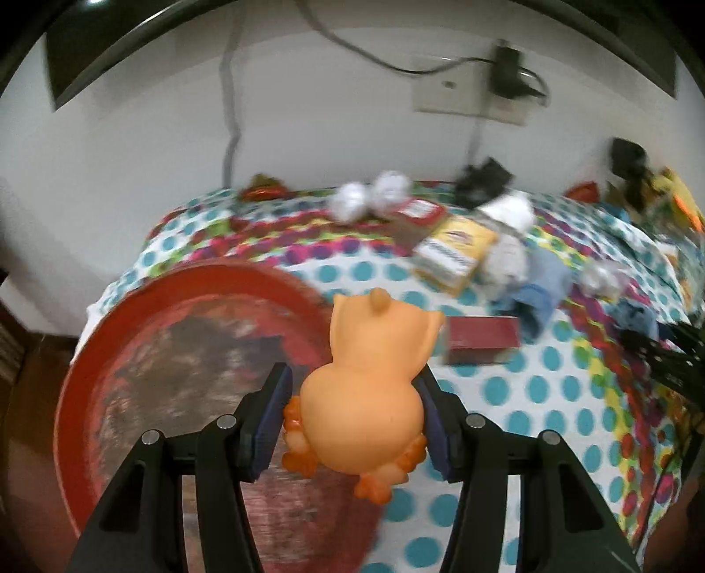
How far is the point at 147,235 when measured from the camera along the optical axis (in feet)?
1.46

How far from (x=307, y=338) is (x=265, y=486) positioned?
124mm

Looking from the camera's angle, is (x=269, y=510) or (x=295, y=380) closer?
(x=269, y=510)

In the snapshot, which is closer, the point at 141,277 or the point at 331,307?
the point at 331,307

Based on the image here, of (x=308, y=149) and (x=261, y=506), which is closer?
(x=261, y=506)

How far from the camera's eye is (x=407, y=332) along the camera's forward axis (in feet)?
0.34

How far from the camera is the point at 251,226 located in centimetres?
33.4

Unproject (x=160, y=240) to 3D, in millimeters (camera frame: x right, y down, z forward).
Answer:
(-266, -82, 305)

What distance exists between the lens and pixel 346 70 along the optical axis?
251 mm

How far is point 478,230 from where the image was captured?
10.08 inches

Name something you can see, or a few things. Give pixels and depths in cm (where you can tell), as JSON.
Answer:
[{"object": "orange toy", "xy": [368, 392], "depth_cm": 8.9}, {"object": "red tray", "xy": [88, 379]}]

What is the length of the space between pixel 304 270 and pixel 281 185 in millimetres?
192

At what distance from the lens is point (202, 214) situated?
33.0 centimetres

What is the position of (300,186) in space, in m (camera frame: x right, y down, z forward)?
(-0.079, -0.176, 0.393)

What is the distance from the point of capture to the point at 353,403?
86 mm

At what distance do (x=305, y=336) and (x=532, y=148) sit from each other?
1.411ft

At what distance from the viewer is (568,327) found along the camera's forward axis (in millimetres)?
205

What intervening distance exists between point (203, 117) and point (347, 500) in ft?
1.54
